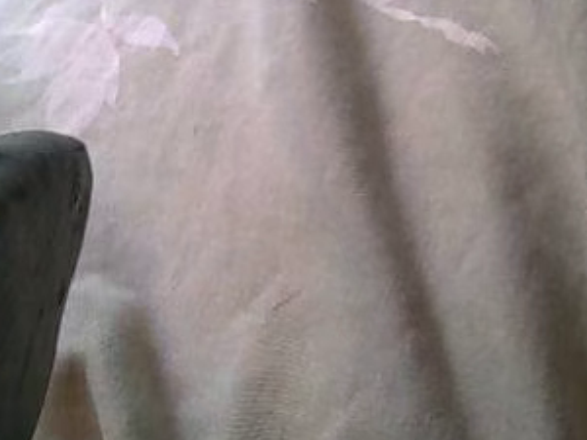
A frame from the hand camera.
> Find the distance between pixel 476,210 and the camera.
The distance from the camera to pixel 476,210 is 0.121 metres.
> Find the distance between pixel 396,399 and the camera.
The distance from the camera to pixel 396,399 is 0.111 metres.
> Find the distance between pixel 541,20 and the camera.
The distance from the camera to pixel 541,20 is 0.132 metres.
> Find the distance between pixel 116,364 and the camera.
The distance from the camera to pixel 116,364 is 0.125 metres.
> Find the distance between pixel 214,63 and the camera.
The distance from the camera to pixel 214,63 is 0.160 metres.
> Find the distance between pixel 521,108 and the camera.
The distance from the camera to pixel 521,108 is 0.125 metres.
